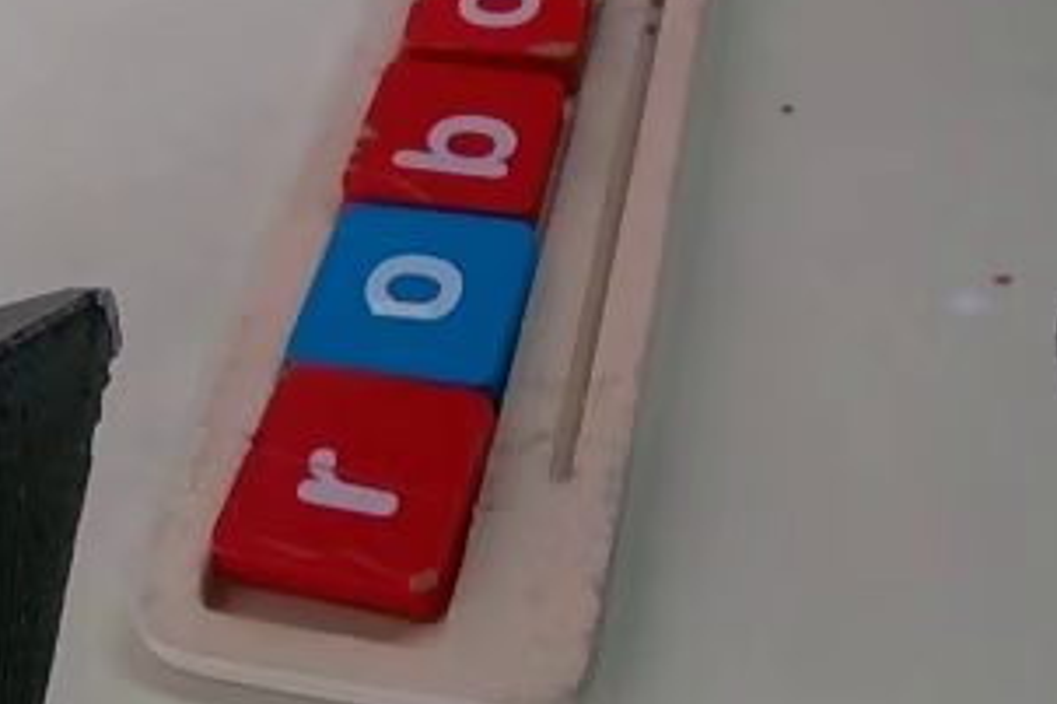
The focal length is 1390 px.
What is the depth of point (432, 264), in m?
0.201
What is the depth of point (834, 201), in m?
0.212
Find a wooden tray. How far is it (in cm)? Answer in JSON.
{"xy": [502, 660], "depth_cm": 16.3}
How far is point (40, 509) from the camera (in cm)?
8.6
